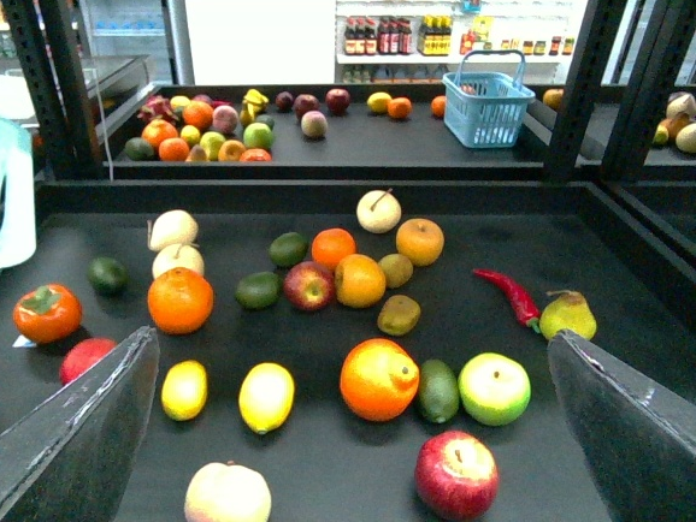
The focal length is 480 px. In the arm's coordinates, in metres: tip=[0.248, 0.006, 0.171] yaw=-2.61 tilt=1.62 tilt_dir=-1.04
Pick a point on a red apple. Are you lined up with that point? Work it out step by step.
Red apple: pixel (455, 474)
Spot straight below the gripper: below the picture
Offset right in the picture ≈ 0.125 m
Offset up in the picture ≈ 0.230 m
Picture right, in the arm's axes = (cos(yaw), sin(yaw)) = (cos(-2.61), sin(-2.61)) = (-0.862, -0.507)
Picture up, in the arm's axes = (-sin(yaw), cos(yaw)) = (0.507, -0.862)
Move = offset right * picture right + offset up * picture up = 0.125 * (-0.862, -0.507) + 0.230 * (0.507, -0.862) = (0.009, -0.262) m
New position = tip + move = (0.248, 0.006) + (0.009, -0.262) = (0.257, -0.256) m
Distance to move = sqrt(0.009^2 + (-0.262)^2) = 0.262 m
Lined up (within 0.02 m)? 0.262 >= 0.02, so no
